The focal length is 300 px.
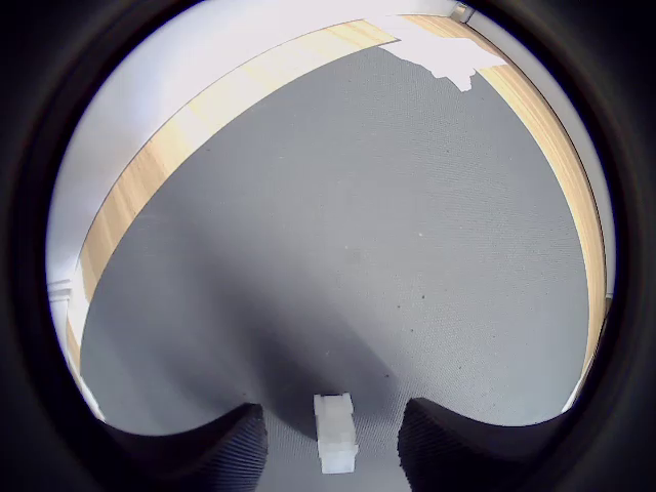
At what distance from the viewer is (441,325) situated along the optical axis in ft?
0.291

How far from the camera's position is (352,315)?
0.088 meters

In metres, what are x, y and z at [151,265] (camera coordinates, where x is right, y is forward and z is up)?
(-0.066, 0.085, -0.004)

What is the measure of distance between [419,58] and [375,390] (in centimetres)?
14.2

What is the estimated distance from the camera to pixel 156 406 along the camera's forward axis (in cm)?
8.1

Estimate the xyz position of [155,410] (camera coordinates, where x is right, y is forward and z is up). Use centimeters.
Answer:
(-8.2, 8.0, -7.3)

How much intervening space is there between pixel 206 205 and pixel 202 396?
0.070 meters

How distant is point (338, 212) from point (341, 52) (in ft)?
0.249

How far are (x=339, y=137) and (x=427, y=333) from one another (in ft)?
0.234

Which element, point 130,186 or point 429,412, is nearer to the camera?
point 429,412

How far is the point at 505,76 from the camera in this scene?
0.100 m

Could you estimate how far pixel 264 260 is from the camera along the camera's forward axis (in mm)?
87

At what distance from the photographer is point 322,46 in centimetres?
9.3

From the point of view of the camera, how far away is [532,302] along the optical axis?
0.092 metres

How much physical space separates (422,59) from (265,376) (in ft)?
0.488

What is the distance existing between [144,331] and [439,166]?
5.02 inches

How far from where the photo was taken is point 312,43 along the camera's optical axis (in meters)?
0.093

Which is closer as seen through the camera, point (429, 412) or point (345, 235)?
point (429, 412)

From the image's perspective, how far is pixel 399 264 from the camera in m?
0.089

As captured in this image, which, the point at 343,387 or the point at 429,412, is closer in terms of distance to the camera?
the point at 429,412

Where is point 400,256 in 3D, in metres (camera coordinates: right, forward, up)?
(0.021, 0.089, -0.001)
